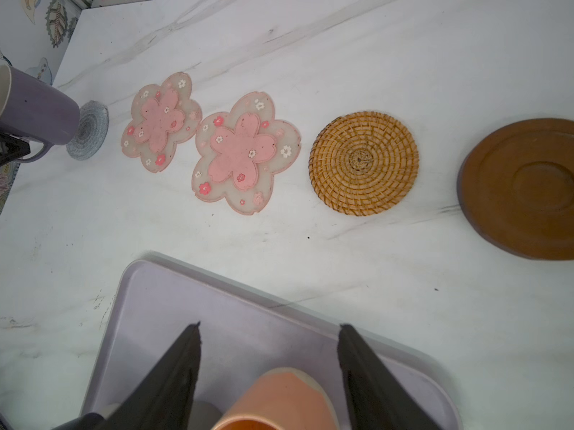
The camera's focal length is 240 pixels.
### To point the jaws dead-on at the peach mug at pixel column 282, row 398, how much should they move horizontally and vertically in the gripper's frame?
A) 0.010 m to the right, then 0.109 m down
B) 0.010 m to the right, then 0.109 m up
A) 0.010 m to the right, then 0.109 m down

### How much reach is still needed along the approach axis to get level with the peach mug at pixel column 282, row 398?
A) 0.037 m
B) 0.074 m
A) 0.037 m

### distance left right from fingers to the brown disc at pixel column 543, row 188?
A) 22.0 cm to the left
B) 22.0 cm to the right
B) 22.0 cm to the right

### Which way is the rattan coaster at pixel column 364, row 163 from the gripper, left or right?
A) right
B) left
A) right

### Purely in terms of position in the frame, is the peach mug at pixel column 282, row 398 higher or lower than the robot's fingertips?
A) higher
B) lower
B) lower

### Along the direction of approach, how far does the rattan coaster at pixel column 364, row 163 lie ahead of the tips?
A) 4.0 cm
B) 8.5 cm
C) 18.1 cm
C) 18.1 cm

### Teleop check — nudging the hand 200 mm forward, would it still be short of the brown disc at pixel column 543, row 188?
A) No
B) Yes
A) No

